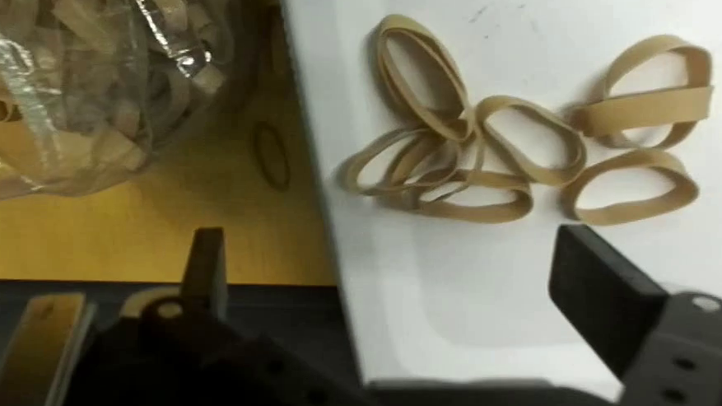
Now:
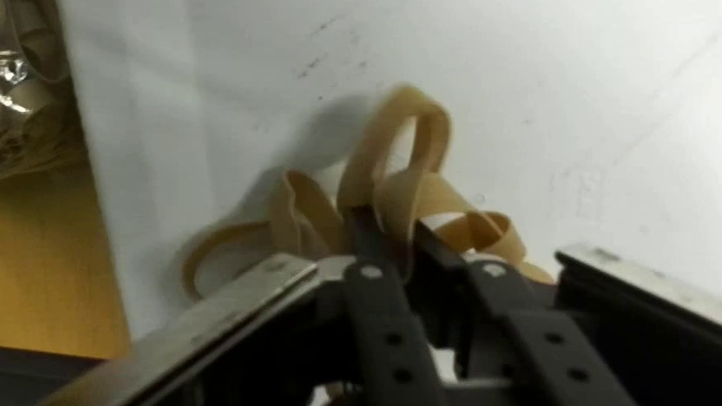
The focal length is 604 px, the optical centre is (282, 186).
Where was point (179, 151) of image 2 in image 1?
[342, 106]
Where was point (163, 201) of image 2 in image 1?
[332, 145]
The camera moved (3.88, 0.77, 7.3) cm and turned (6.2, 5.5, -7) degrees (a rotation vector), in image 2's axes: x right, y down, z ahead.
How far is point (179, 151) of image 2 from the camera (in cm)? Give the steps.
In image 1: (342, 106)
Lens distortion: small
With the camera's turn undone = (342, 106) rotated by (-6.2, -5.5, 7) degrees = (289, 176)
Shift in x = 289 - 179 = 110 px
Pixels from centre = 289 - 282 = 7 px
Depth = (focal length * move right - pixels from centre * move ahead) / shift = (604 * 3.88 - 7 * 7.3) / 110 = (2343.52 - 51.1) / 110 = 2292.42 / 110 = 20.8 cm
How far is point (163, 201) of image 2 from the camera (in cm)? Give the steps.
In image 1: (332, 145)
Lens distortion: small
With the camera's turn undone = (332, 145) rotated by (-6.2, -5.5, 7) degrees = (275, 213)
Shift in x = 275 - 163 = 112 px
Pixels from centre = 275 - 282 = -7 px
Depth = (focal length * move right - pixels from centre * move ahead) / shift = (604 * 3.88 - (-7) * 7.3) / 112 = (2343.52 - (-51.1)) / 112 = 2394.62 / 112 = 21.4 cm
